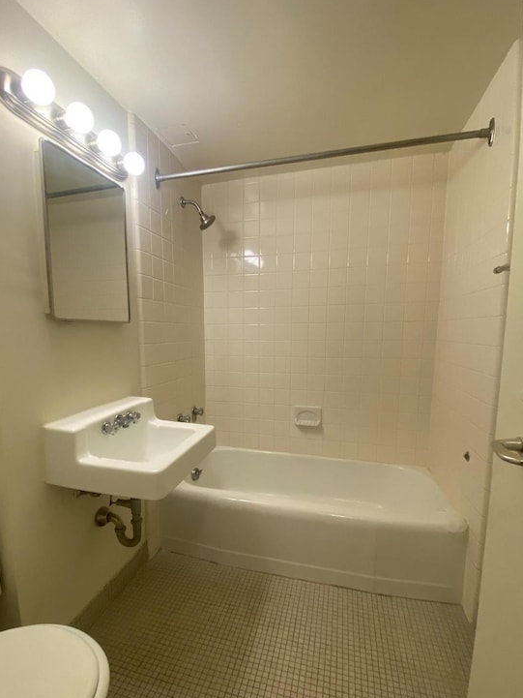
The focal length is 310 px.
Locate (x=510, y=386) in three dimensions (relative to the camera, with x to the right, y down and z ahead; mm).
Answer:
(511, 82, 669)

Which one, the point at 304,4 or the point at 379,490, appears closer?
the point at 304,4

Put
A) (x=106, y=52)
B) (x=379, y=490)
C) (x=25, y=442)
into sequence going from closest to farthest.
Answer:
(x=25, y=442) < (x=106, y=52) < (x=379, y=490)

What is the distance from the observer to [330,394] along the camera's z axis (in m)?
2.16

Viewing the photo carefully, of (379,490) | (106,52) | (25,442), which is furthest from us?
(379,490)

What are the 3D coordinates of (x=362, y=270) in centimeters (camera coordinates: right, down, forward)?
(63, -48, 207)

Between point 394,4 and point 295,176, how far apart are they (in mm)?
1077

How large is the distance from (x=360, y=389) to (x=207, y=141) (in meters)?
1.72

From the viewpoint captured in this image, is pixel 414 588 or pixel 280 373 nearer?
pixel 414 588

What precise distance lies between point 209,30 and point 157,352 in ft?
4.28

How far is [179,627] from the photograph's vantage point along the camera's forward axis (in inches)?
47.0

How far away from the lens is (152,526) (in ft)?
5.32

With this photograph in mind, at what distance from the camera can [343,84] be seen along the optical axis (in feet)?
4.62

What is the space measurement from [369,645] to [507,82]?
7.19 feet

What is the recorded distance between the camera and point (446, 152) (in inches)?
76.0

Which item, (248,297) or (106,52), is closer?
(106,52)

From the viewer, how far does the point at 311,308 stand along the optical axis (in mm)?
2153

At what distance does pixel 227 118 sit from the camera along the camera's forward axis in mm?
1589

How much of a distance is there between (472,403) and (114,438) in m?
1.56

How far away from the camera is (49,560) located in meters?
1.04

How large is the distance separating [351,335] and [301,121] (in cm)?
120

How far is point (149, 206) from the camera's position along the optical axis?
1.66 metres

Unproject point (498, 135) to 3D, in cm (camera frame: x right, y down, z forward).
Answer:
(94, -84, 137)
